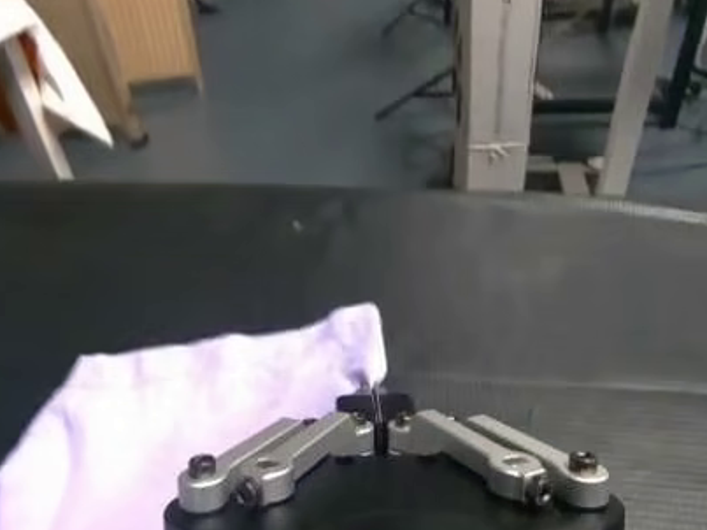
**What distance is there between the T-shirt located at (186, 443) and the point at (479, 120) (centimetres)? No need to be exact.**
93 cm

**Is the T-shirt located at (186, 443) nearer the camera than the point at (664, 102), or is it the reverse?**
the T-shirt located at (186, 443)

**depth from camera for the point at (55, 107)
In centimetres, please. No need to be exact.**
105 cm

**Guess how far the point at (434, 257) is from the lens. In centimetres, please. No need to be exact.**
33 cm

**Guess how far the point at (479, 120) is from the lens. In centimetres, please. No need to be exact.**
107 cm

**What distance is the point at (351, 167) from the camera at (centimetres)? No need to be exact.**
200 cm

